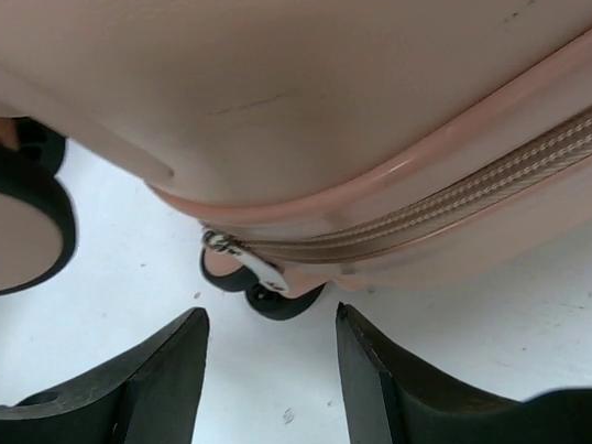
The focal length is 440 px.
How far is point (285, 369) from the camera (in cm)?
24.9
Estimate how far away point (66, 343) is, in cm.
38.1
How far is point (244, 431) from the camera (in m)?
0.254
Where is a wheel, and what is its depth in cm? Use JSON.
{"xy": [266, 302], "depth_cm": 24.3}
